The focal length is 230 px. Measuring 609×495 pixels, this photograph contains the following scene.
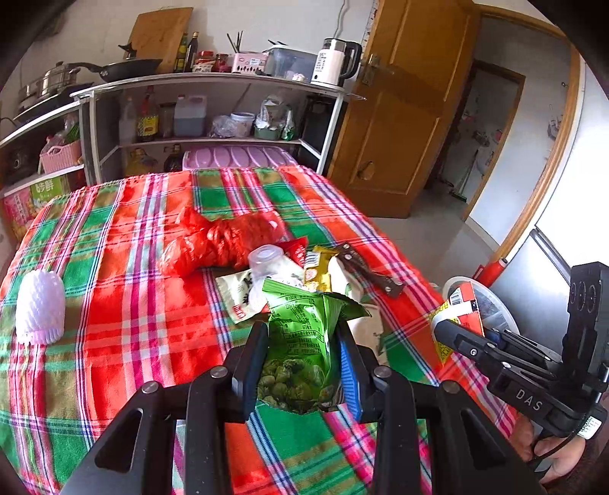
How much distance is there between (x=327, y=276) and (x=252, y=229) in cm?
8.3

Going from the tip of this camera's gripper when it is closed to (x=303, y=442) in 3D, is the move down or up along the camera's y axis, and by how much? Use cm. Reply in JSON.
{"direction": "down", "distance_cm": 8.8}

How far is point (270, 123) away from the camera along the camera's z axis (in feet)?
3.339

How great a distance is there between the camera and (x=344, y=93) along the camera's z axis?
0.760 meters

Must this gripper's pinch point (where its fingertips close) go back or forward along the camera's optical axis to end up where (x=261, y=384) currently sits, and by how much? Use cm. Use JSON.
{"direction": "back", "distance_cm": 3.3}

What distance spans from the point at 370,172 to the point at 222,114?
0.904 m

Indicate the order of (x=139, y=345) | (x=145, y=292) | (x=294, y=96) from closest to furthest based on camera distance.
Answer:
1. (x=139, y=345)
2. (x=145, y=292)
3. (x=294, y=96)

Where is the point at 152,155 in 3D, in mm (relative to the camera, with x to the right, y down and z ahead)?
(-777, -577, 933)

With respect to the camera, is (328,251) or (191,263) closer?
(191,263)

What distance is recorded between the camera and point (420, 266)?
1.275m

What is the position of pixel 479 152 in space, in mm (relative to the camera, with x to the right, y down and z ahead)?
(2782, -1787, 2566)

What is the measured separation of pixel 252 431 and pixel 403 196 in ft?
5.440

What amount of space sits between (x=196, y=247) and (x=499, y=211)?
2.727 m

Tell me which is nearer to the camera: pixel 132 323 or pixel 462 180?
pixel 132 323

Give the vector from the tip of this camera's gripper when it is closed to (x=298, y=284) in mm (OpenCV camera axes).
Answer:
(-3, -19, 76)

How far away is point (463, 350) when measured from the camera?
0.132 metres

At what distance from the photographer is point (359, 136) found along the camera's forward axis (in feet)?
3.482

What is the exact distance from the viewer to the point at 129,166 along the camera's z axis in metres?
0.905

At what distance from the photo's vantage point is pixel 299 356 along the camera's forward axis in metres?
0.108

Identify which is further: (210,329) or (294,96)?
(294,96)

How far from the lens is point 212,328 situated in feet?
0.587

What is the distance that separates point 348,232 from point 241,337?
0.217m

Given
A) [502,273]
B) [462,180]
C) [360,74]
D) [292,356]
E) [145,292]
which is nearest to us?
[292,356]

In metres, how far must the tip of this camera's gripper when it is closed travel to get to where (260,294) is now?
0.078

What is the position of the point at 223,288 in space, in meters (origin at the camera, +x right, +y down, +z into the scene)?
(-0.073, 0.020, 0.209)

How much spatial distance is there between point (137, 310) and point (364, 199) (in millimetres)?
1399

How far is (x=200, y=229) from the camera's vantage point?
7.95 inches
